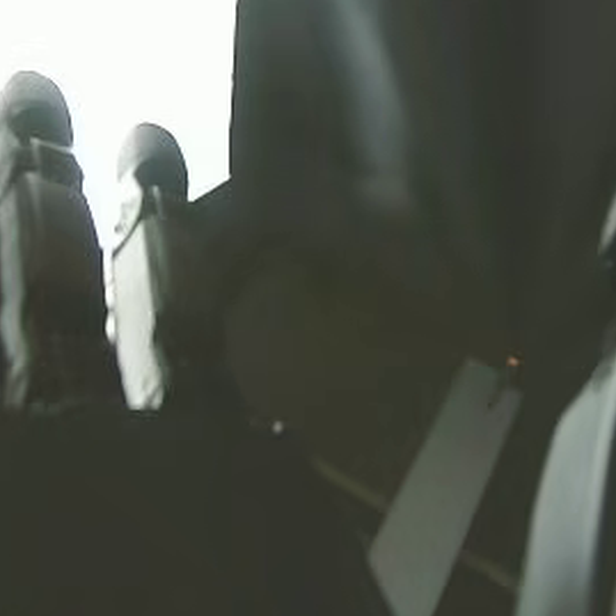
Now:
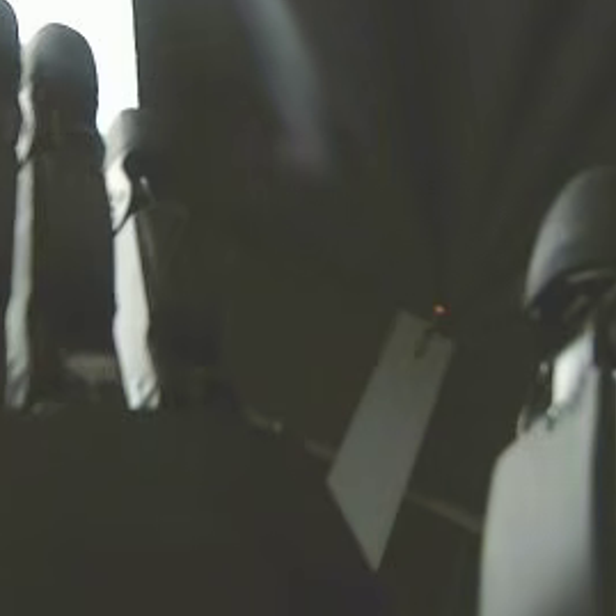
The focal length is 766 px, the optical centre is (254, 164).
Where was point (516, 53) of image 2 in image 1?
[609, 108]
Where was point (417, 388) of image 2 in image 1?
[487, 440]
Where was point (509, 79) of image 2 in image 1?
[600, 133]
